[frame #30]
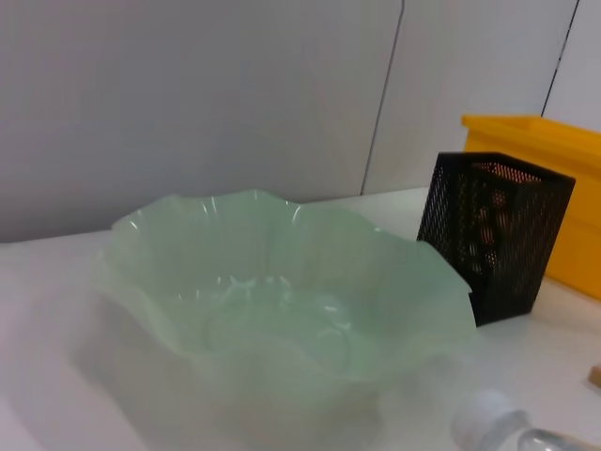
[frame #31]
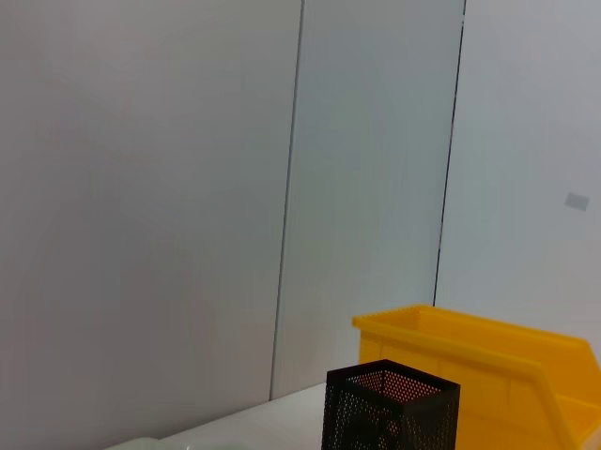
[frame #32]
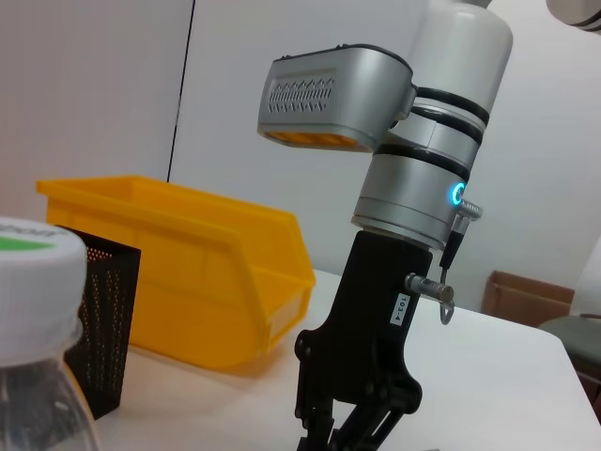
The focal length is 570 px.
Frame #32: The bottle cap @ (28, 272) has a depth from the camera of 9.8 cm.
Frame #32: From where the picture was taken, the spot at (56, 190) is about 47.0 cm away.
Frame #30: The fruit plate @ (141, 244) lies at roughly 35.3 cm from the camera.
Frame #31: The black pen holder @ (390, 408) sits 38.6 cm from the camera.
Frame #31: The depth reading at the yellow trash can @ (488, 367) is 48.9 cm.
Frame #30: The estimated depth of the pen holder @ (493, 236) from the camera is 39.8 cm.
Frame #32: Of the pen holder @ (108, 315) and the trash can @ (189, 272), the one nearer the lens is the pen holder.
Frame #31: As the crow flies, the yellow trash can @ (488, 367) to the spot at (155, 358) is 29.7 cm.
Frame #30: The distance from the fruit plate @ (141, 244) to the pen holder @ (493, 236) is 23.6 cm.
